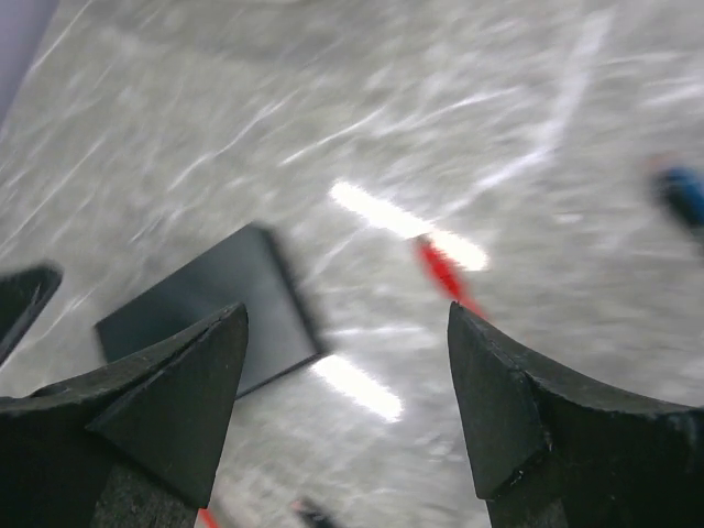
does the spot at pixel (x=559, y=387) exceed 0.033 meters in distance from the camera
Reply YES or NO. YES
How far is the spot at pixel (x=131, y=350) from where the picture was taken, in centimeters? 31.4 centimeters
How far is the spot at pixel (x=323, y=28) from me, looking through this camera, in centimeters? 32.0 centimeters
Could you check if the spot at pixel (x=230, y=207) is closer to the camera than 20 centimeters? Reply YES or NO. NO
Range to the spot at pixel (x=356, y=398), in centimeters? 28.2 centimeters
